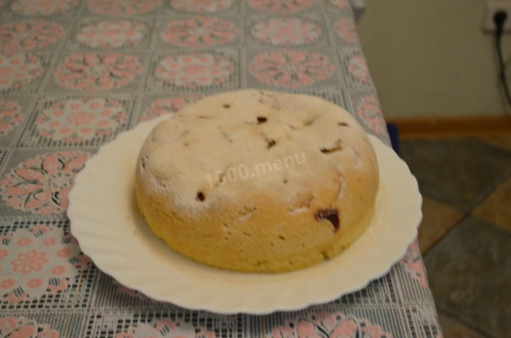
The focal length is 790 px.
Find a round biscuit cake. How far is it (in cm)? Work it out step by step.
Position in the image: (258, 180)
Endpoints: (136, 180), (378, 180)
Span in the image = 378 - 136 = 242 px
Real span ≈ 22.0 cm
Depth = focal length * real span / span in the image = 790 * 22.0 / 242 = 71.8 cm
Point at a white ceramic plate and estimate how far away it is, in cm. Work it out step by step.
Position in the image: (218, 287)
Endpoints: (72, 229), (402, 253)
Span in the image = sqrt((402 - 72)^2 + (253 - 229)^2) = 331 px
Real span ≈ 30.0 cm
Depth = focal length * real span / span in the image = 790 * 30.0 / 331 = 71.6 cm
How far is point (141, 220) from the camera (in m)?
0.766
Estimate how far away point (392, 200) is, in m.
0.761
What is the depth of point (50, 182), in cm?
86.3
